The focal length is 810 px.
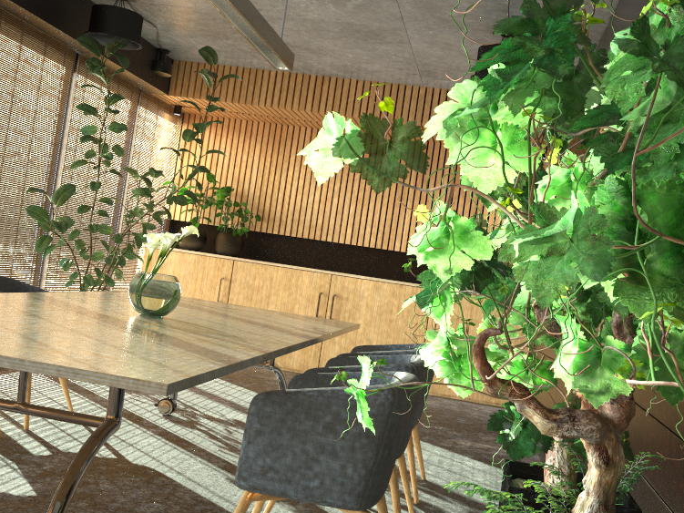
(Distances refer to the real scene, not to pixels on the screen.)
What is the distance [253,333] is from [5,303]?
4.21 feet

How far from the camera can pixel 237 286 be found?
994cm

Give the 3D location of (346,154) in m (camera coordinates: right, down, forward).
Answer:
(0.00, -0.11, 0.84)

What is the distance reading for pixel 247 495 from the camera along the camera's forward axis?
336 cm

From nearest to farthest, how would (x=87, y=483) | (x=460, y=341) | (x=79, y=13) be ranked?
1. (x=460, y=341)
2. (x=87, y=483)
3. (x=79, y=13)

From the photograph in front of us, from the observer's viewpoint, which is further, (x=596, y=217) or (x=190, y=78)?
(x=190, y=78)

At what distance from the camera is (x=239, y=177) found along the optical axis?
34.8 ft

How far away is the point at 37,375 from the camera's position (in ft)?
23.9

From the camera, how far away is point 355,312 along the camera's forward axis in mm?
9678

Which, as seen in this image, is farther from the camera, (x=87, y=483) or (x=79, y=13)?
(x=79, y=13)

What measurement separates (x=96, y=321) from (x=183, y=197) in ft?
14.2

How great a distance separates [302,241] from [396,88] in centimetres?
254

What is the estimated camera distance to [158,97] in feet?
32.5

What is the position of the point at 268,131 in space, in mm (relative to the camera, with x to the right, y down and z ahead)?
(-963, -1632, 10574)

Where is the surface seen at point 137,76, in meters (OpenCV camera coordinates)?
(-2.22, -1.95, 8.78)

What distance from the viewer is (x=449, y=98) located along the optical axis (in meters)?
9.04

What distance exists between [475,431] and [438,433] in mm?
524

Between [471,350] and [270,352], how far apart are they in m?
2.25

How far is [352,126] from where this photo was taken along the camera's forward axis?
0.92 metres

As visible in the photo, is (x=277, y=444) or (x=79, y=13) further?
(x=79, y=13)

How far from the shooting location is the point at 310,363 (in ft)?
32.0

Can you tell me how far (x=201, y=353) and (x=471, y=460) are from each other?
3.56 m

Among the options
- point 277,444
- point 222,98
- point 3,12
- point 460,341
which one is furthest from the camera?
point 222,98
